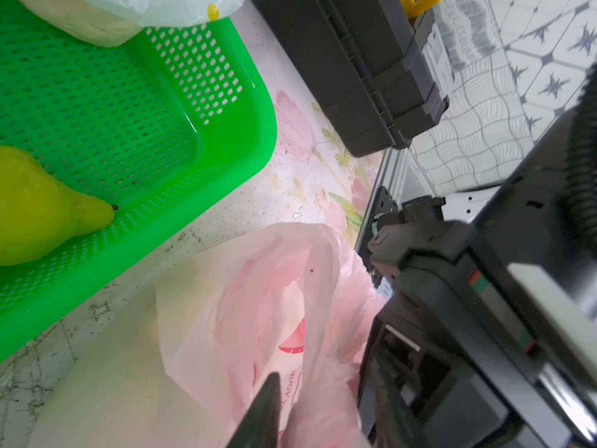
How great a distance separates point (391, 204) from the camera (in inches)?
23.68

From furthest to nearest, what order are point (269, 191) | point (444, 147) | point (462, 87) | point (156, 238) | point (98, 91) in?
point (444, 147) > point (462, 87) > point (269, 191) > point (98, 91) > point (156, 238)

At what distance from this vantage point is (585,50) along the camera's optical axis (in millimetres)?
454

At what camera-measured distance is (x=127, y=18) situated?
0.710 feet

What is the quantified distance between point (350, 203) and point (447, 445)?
0.45 metres

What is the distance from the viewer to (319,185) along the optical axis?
473 millimetres

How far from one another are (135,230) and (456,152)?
747 millimetres

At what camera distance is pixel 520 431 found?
3.13 inches

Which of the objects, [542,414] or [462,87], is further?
[462,87]

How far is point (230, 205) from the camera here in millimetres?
356

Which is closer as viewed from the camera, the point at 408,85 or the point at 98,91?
the point at 98,91

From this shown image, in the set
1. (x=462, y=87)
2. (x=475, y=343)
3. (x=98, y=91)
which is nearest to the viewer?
(x=475, y=343)

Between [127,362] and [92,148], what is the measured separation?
0.585 ft

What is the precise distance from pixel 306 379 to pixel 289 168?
1.150ft

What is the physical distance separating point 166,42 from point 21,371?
0.954ft

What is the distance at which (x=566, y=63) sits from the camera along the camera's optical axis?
18.86 inches

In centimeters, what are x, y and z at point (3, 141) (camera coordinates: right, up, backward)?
(-21.8, 5.8, -23.7)

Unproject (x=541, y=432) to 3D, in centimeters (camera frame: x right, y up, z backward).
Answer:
(7.5, -6.1, -7.9)

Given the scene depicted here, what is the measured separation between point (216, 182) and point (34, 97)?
0.518 feet

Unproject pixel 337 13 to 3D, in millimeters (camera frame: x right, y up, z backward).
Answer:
(55, 270, -386)

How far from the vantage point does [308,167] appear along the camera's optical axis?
461 mm

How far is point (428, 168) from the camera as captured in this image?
77.6 cm
